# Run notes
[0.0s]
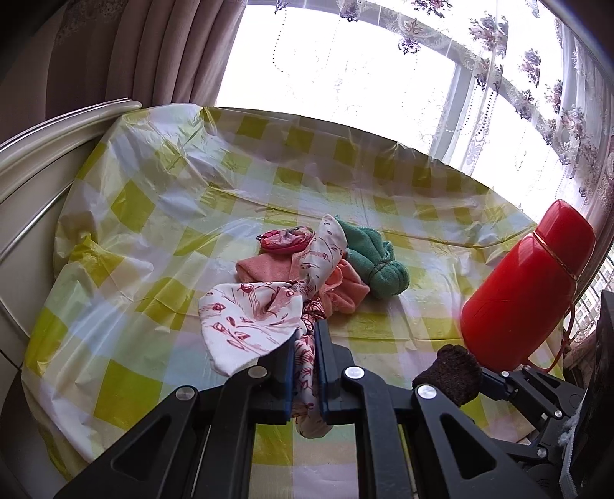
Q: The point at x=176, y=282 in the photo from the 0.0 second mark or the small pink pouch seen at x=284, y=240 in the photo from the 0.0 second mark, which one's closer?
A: the point at x=176, y=282 in the photo from the 0.0 second mark
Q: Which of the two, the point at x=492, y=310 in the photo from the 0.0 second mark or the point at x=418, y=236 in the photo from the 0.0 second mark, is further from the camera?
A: the point at x=418, y=236 in the photo from the 0.0 second mark
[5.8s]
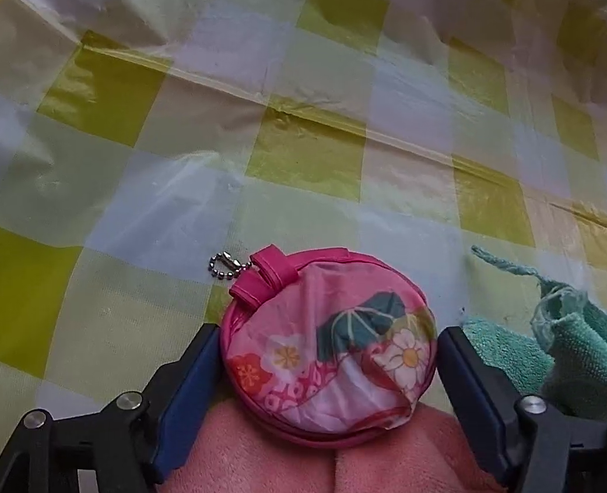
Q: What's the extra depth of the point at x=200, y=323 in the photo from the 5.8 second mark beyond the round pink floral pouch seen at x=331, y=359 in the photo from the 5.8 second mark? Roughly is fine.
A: 3 cm
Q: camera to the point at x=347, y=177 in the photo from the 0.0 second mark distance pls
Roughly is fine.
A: 50 cm
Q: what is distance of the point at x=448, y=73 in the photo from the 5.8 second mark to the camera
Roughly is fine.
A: 22 cm
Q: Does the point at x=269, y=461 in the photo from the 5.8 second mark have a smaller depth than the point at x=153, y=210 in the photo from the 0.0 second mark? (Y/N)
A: Y
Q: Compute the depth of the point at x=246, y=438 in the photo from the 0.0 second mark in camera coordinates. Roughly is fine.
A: 5 cm
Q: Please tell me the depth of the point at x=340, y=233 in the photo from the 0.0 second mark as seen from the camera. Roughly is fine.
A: 17 cm
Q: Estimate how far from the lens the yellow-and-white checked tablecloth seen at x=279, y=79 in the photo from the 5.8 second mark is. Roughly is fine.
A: 18 cm
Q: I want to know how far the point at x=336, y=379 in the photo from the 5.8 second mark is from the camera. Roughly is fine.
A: 9 cm
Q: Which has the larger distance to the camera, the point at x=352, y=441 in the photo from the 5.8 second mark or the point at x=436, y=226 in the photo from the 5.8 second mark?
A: the point at x=436, y=226 in the photo from the 5.8 second mark
